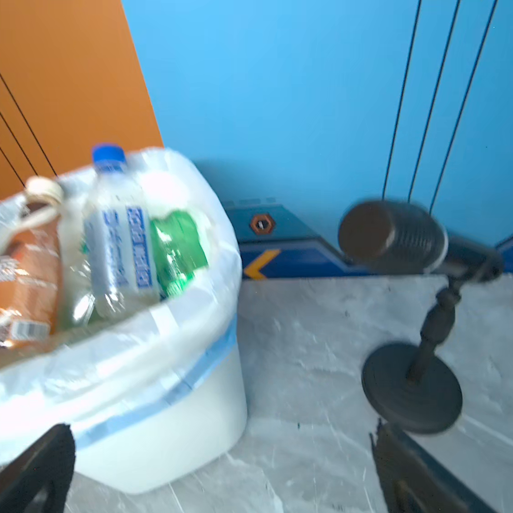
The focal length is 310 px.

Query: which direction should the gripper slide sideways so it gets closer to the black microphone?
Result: right
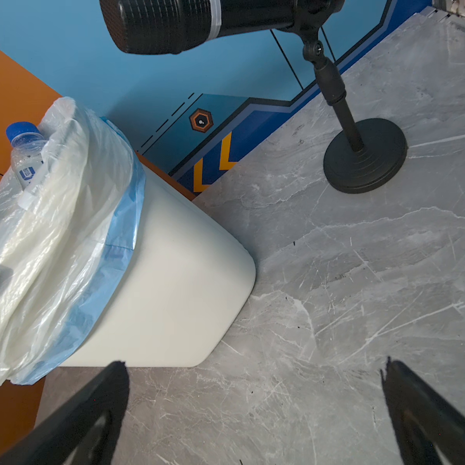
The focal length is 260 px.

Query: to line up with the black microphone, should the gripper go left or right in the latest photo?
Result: left
